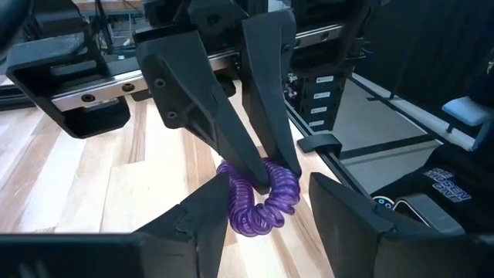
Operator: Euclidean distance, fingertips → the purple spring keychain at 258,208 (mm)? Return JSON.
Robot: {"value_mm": 17}
